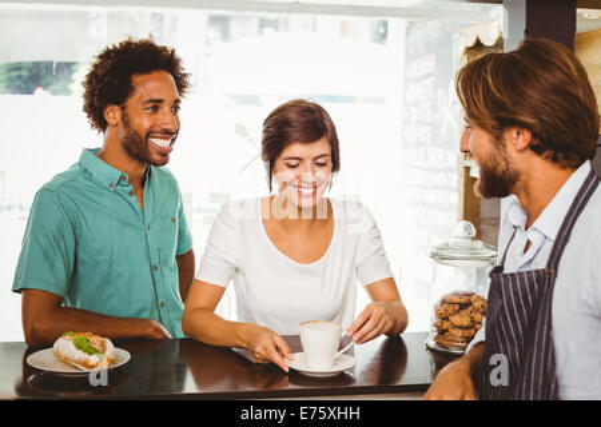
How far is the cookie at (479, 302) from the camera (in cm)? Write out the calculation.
Opposite edges: (473, 293), (484, 313)
Actual size ≈ 6.2 cm
Size in the image = √((484 − 473)² + (313 − 293)²) = 23 px
Focal length ≈ 580 px
Depth = focal length × actual size ÷ size in the image = 580 × 6.2 ÷ 23 = 156.3 cm
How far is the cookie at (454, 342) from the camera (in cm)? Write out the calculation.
Opposite edges: (434, 339), (470, 341)
Actual size ≈ 9.8 cm
Size in the image = √((470 − 434)² + (341 − 339)²) = 36 px
Depth = focal length × actual size ÷ size in the image = 580 × 9.8 ÷ 36 = 157.9 cm
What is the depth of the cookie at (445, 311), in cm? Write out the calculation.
Opposite edges: (434, 311), (459, 311)
Actual size ≈ 6.6 cm
Size in the image = 459 − 434 = 25 px
Depth = focal length × actual size ÷ size in the image = 580 × 6.6 ÷ 25 = 153.1 cm
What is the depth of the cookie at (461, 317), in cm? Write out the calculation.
Opposite edges: (453, 325), (473, 314)
Actual size ≈ 6.1 cm
Size in the image = √((473 − 453)² + (325 − 314)²) = 23 px
Depth = focal length × actual size ÷ size in the image = 580 × 6.1 ÷ 23 = 153.8 cm
